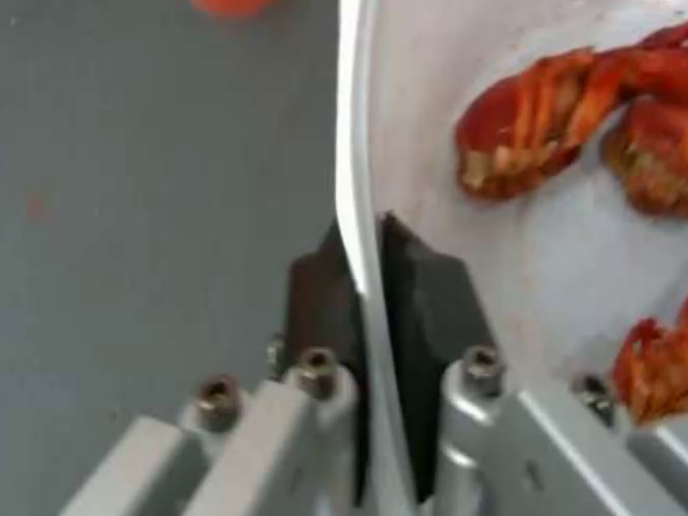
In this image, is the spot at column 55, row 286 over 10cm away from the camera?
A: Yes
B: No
A

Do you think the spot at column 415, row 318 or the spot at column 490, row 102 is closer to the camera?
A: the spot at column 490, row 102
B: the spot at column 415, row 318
B

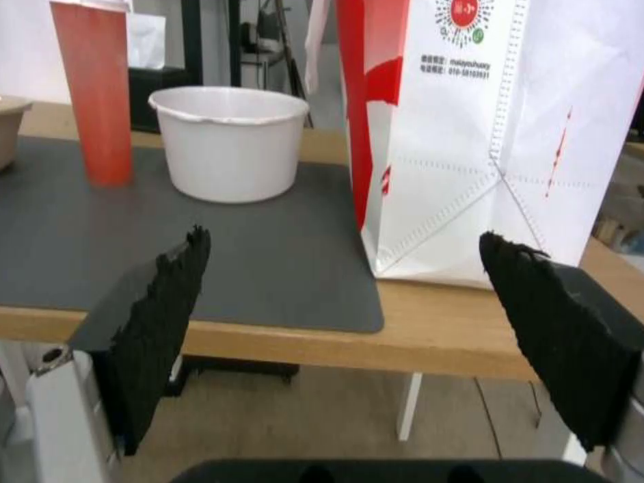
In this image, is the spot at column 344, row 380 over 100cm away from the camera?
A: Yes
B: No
A

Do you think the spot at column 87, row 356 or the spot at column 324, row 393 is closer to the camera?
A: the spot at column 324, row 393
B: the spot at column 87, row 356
B

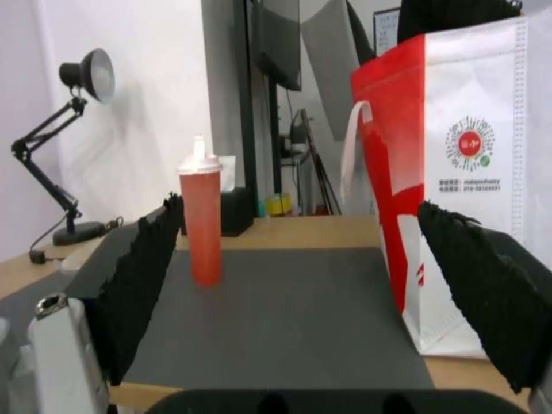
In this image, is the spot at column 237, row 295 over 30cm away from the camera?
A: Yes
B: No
A

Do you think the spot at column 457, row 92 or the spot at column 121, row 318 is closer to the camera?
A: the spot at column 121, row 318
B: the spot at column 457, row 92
A

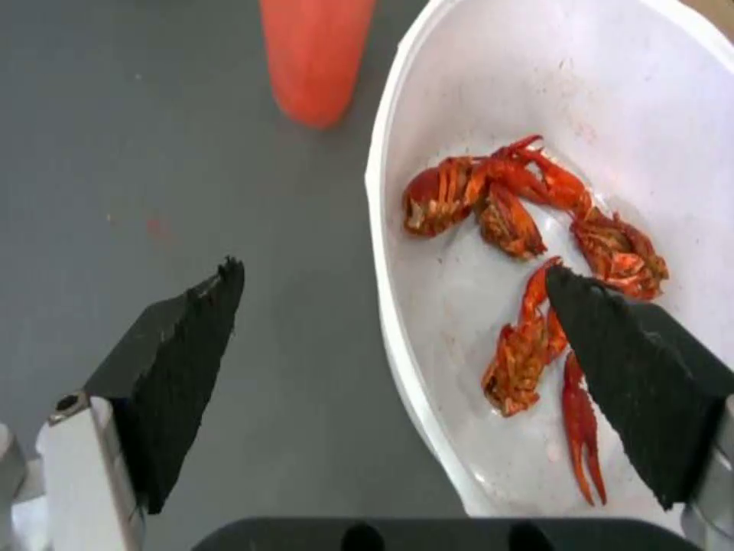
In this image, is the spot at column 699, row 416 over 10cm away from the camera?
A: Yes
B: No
B

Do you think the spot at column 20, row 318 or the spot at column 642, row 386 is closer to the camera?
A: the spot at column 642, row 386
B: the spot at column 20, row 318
A

